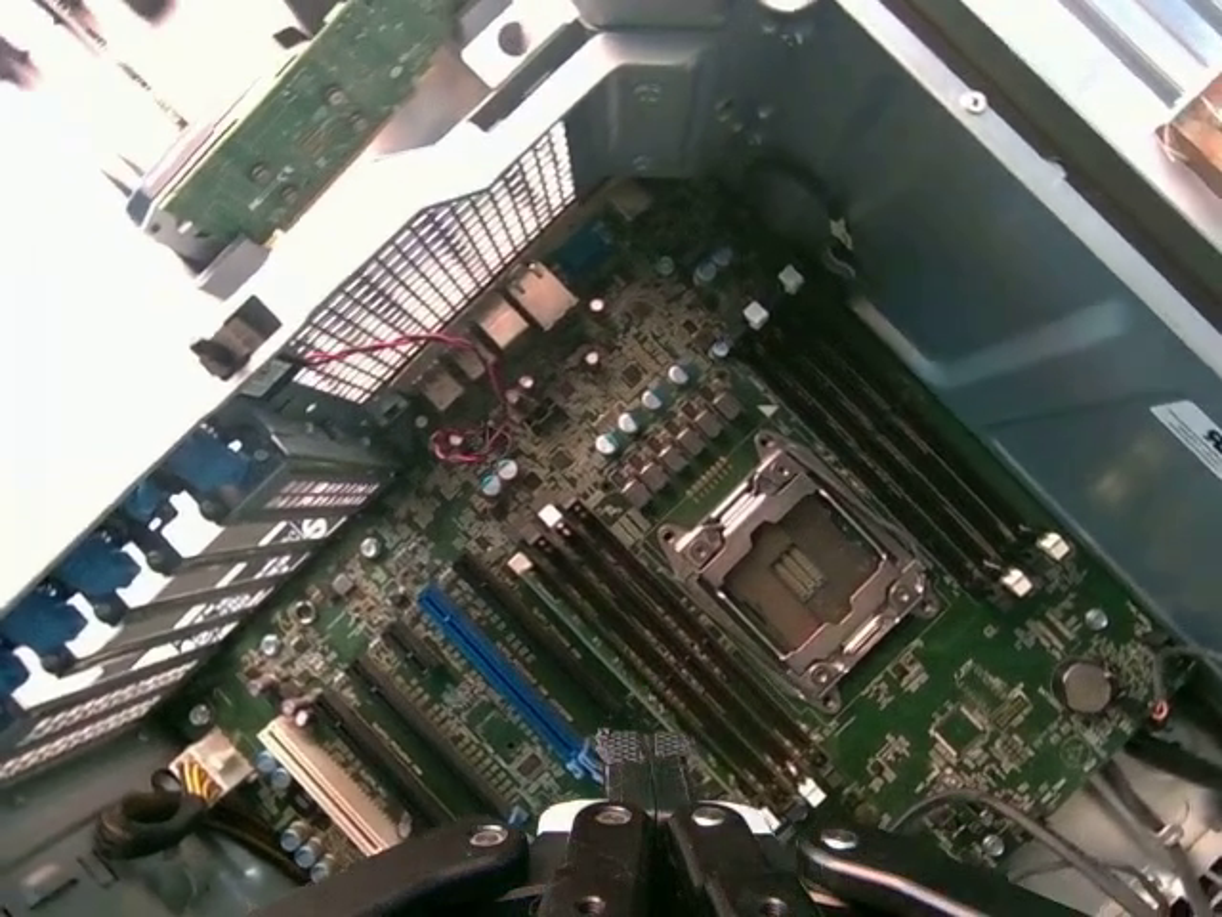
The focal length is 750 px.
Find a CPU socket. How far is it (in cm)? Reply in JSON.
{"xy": [799, 568], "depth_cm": 31.2}
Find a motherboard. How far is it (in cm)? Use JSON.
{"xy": [728, 535], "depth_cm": 30.6}
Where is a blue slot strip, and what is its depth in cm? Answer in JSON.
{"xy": [440, 610], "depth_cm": 30.8}
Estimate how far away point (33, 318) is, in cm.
33.5
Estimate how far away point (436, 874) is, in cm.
8.0
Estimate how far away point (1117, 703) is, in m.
0.307
